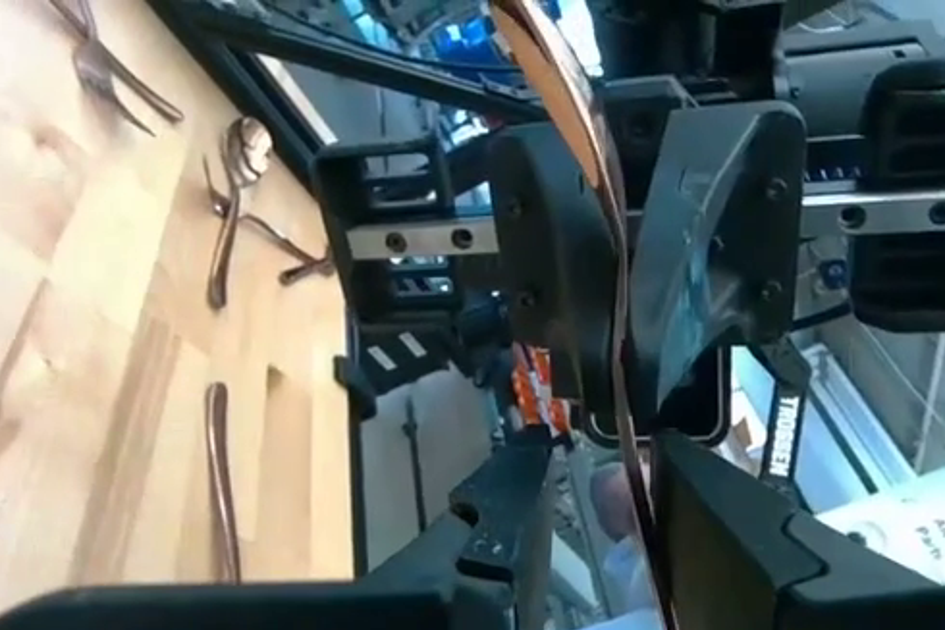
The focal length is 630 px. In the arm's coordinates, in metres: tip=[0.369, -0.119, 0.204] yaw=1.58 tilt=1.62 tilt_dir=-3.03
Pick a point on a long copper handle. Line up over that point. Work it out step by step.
Long copper handle: pixel (216, 393)
Going straight down, the gripper lands: left of the image
Gap right in the image: about -0.034 m (measured parallel to the ground, though from here the point appears right of the landing spot)
Gap up in the image: about 0.231 m
Image right, in the arm's axes = (cos(yaw), sin(yaw)) = (cos(1.58), sin(1.58)) = (-0.009, 1.000)
Image up, in the arm's axes = (-sin(yaw), cos(yaw)) = (-1.000, -0.009)
Move = gap right * image right + gap up * image up = -0.034 * (-0.009, 1.000) + 0.231 * (-1.000, -0.009) = (-0.231, -0.036) m
Target = tip + move = (0.369, -0.119) + (-0.231, -0.036) = (0.138, -0.155) m
Length of the move = sqrt((-0.231)^2 + (-0.036)^2) = 0.234 m
Lined up to begin with (within 0.02 m)? 0.234 >= 0.02, so no
